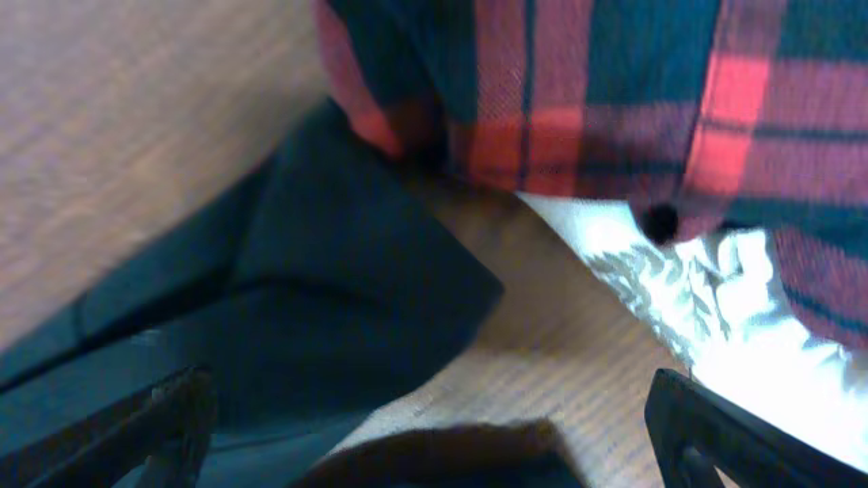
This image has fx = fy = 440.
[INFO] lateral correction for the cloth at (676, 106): right by 5cm
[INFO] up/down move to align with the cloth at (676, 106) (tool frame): up by 6cm
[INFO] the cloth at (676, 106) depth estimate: 9cm
